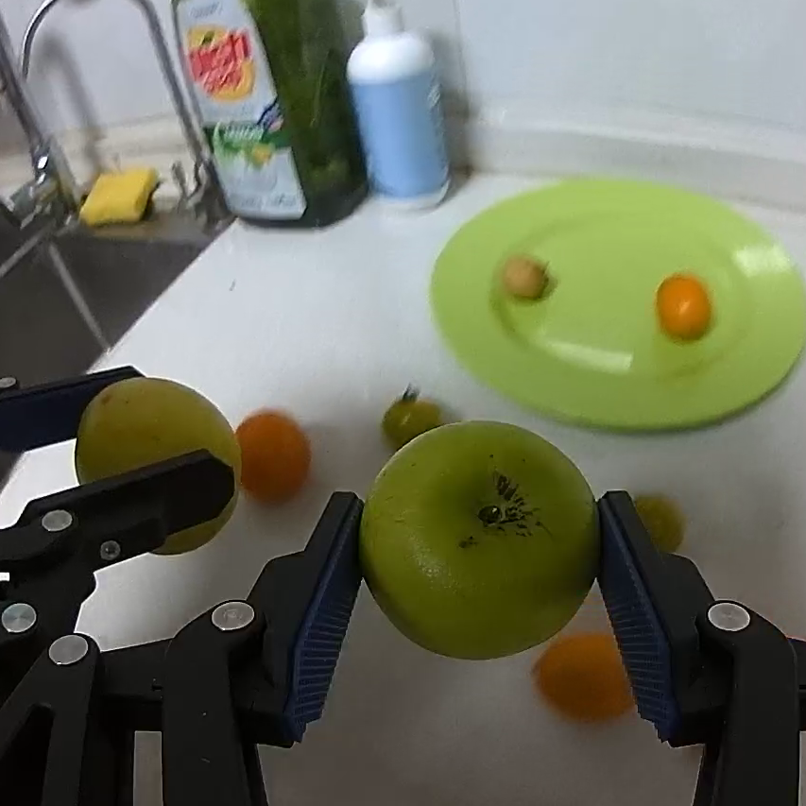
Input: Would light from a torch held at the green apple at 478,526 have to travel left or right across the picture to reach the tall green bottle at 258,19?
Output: left
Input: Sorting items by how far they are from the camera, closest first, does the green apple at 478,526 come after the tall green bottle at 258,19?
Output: no
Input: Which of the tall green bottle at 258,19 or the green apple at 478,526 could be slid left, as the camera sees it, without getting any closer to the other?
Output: the tall green bottle
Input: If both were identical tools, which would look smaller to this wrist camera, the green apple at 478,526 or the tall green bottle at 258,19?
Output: the tall green bottle
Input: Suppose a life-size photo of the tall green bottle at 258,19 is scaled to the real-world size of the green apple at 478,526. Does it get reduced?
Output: yes
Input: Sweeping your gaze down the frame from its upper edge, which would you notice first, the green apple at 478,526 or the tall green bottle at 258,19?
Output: the tall green bottle
